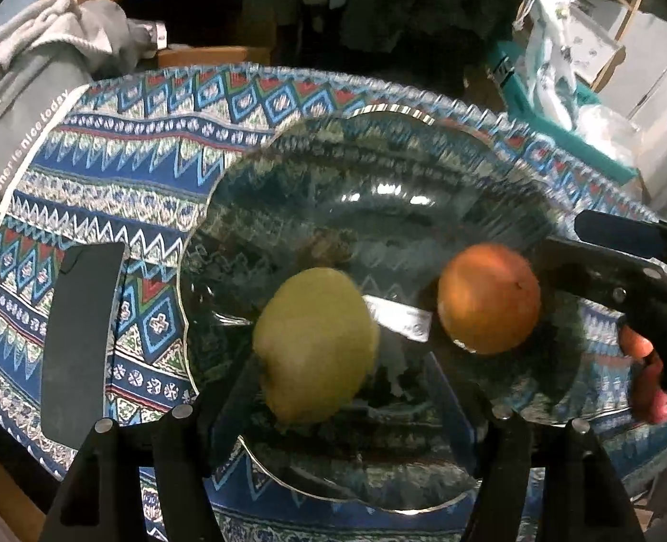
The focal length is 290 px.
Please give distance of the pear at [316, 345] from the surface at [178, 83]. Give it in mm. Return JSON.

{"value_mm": 292}

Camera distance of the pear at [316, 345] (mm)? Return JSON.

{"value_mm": 119}

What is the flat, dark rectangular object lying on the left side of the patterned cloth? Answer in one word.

Phone

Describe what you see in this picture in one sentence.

A green fruit and an orange one sit on a dark, see-through plate with a wavy rim, on a table covered with a blue patterned cloth, with a dark phone to the left and black gripper fingers reaching in.

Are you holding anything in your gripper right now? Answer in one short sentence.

No, my gripper is open and isn't holding anything.

